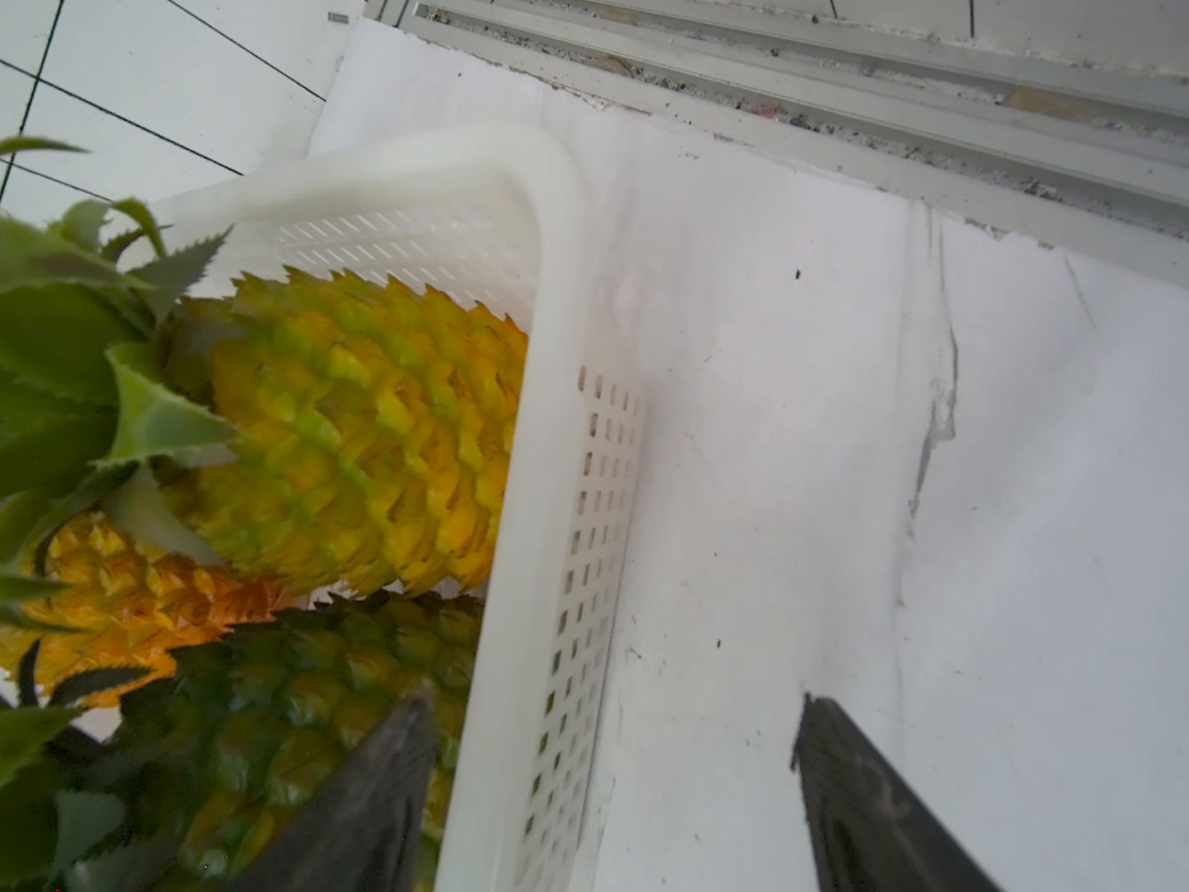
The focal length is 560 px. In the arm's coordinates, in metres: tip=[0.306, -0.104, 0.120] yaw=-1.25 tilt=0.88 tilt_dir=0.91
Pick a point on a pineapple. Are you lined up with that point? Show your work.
Pineapple: pixel (143, 602)
Where the gripper would land if lowered vertically: (799, 645)
Gap right in the picture ≈ -0.137 m
Gap up in the picture ≈ 0.014 m
Picture right, in the arm's axes = (cos(yaw), sin(yaw)) = (cos(-1.25), sin(-1.25)) = (0.315, -0.949)
Picture up, in the arm's axes = (-sin(yaw), cos(yaw)) = (0.949, 0.315)
Move = gap right × picture right + gap up × picture up = -0.137 × (0.315, -0.949) + 0.014 × (0.949, 0.315) = (-0.030, 0.134) m
Goal = tip + move = (0.306, -0.104) + (-0.030, 0.134) = (0.276, 0.030) m
Length of the move = √((-0.030)² + 0.134²) = 0.137 m
Lined up (within 0.02 m)? 0.137 ≥ 0.02, so no
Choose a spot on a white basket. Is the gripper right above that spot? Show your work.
White basket: pixel (458, 211)
Where the gripper would land if lowered vertically: (799, 645)
Gap right in the picture ≈ -0.059 m
Gap up in the picture ≈ 0.113 m
Picture right, in the arm's axes = (cos(yaw), sin(yaw)) = (cos(-1.25), sin(-1.25)) = (0.315, -0.949)
Picture up, in the arm's axes = (-sin(yaw), cos(yaw)) = (0.949, 0.315)
Move = gap right × picture right + gap up × picture up = -0.059 × (0.315, -0.949) + 0.113 × (0.949, 0.315) = (0.089, 0.092) m
Goal = tip + move = (0.306, -0.104) + (0.089, 0.092) = (0.395, -0.012) m
Length of the move = √(0.089² + 0.092²) = 0.128 m
Lined up (within 0.02 m)? 0.128 ≥ 0.02, so no
